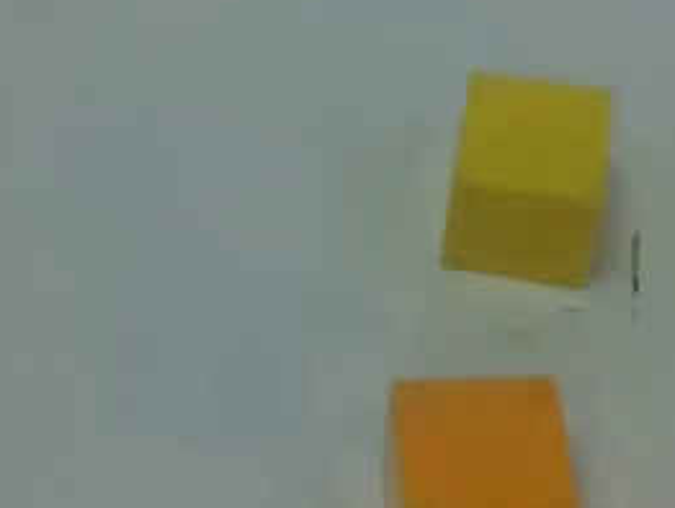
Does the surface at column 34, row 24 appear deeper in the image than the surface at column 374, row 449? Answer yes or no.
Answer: Yes
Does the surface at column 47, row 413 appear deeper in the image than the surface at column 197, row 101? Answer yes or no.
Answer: No
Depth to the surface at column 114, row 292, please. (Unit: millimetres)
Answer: 434 mm
